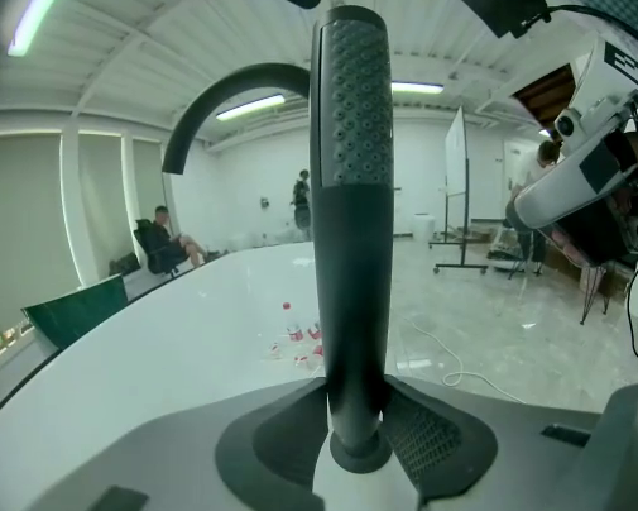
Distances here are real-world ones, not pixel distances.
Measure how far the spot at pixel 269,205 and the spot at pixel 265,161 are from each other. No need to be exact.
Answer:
99 cm
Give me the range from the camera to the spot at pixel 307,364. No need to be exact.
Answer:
About 70 cm.
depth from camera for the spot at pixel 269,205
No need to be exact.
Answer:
About 438 cm.
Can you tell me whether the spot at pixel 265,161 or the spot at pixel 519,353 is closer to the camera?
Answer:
The spot at pixel 519,353 is closer.
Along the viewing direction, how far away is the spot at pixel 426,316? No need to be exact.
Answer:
Roughly 111 cm.
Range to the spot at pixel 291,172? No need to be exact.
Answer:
409 cm from the camera.
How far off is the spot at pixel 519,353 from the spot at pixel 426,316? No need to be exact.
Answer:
Approximately 62 cm.
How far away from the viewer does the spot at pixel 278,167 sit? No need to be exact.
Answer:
About 411 cm.
